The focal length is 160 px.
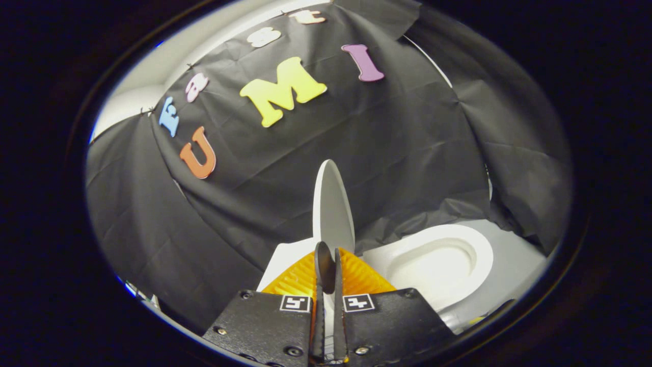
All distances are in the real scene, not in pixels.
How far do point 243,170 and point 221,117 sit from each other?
0.404 m

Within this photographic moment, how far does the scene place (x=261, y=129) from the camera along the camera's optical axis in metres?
0.779

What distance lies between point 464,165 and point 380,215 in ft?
2.296

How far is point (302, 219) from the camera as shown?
106.3 centimetres

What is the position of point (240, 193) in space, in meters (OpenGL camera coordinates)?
(-0.585, -0.059, -0.953)

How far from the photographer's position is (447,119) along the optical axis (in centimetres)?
69.2

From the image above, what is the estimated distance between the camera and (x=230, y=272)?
0.988 metres

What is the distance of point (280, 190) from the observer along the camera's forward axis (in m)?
0.957

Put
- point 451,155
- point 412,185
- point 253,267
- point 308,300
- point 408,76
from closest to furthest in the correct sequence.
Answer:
1. point 308,300
2. point 408,76
3. point 451,155
4. point 412,185
5. point 253,267

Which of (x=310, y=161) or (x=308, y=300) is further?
(x=310, y=161)

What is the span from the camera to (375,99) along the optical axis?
29.36 inches

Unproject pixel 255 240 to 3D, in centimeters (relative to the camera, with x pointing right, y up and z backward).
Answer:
(-58.3, -49.0, -111.9)

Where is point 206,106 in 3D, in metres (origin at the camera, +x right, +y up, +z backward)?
(-0.773, 0.560, -0.666)

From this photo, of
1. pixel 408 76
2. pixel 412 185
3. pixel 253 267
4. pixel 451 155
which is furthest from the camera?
pixel 253 267

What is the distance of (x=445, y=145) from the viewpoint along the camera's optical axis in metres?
0.789

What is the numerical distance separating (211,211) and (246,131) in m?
0.767

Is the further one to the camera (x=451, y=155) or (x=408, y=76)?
(x=451, y=155)

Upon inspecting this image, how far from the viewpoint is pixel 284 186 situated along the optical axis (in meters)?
0.945

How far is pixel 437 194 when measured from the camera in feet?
3.132

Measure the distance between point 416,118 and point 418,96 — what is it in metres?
0.155

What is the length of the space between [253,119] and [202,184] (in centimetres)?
64.3

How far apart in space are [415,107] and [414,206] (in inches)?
29.62
